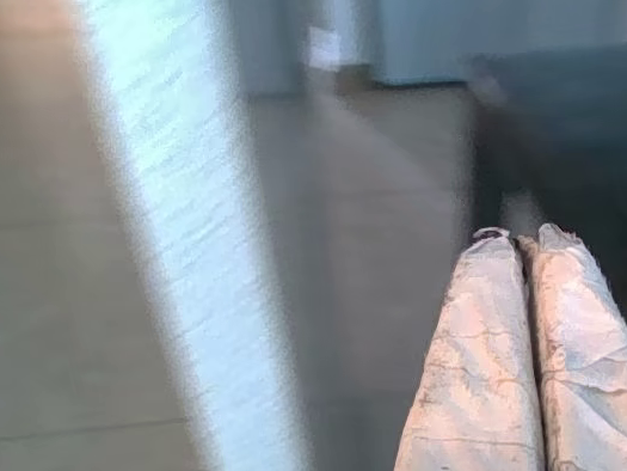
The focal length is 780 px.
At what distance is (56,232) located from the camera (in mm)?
1582

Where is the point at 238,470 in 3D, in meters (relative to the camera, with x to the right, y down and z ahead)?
(-0.031, 0.100, 0.333)

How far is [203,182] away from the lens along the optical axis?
0.260 m

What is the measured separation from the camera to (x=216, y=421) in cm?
31.7

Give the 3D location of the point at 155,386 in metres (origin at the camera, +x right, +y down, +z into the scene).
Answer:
(-0.223, 0.222, 1.173)

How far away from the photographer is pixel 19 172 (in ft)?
5.959

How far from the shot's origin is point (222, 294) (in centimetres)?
28.4

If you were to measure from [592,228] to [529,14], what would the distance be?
158.2 centimetres

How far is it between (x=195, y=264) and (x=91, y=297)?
1.164m

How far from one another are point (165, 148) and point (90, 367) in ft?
3.414

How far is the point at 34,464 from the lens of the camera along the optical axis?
1.075 meters

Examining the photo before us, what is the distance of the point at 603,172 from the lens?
1.577 feet

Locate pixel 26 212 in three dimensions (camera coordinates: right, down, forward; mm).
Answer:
(-551, -40, 1658)

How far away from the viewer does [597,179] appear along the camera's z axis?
1.561 ft

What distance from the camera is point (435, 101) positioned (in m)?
1.932
